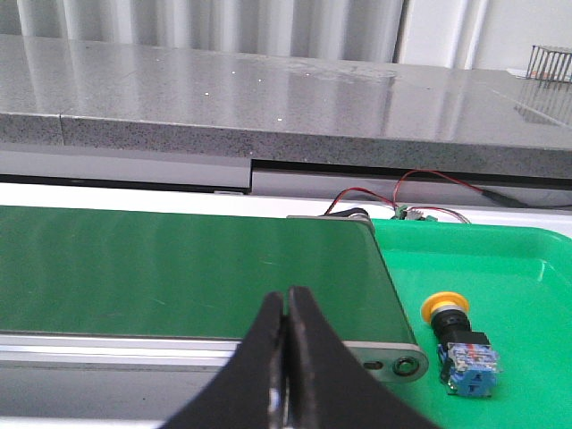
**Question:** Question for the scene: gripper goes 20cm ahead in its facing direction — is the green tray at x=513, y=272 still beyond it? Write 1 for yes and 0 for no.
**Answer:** 1

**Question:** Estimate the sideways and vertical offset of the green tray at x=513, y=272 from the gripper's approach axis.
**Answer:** You'd move 23.0cm right and 14.9cm down.

